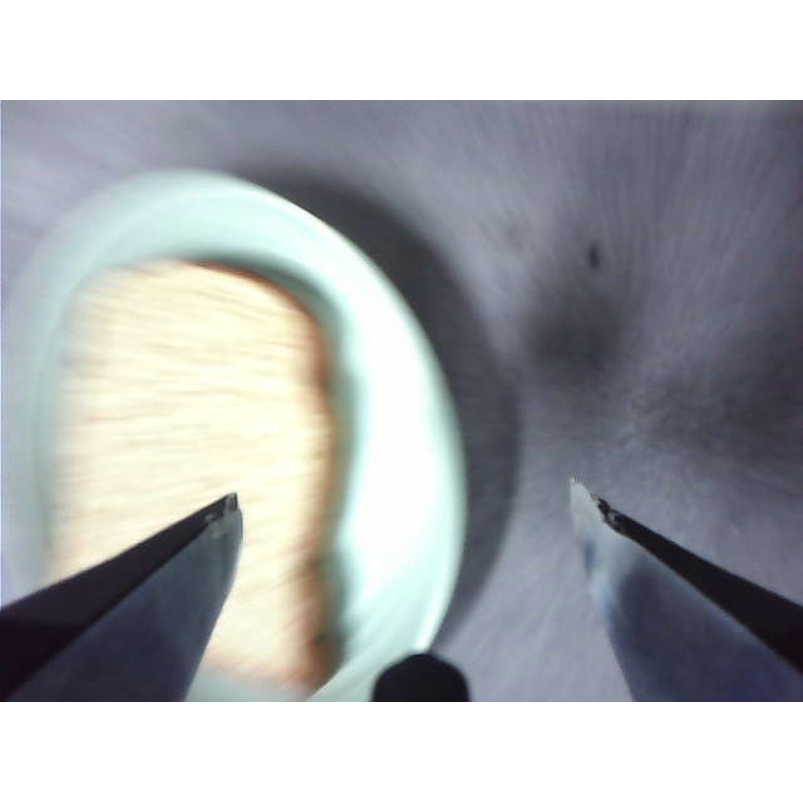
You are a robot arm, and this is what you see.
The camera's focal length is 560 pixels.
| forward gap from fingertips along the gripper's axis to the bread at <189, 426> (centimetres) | 8 |
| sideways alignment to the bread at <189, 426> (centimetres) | 8 to the left |
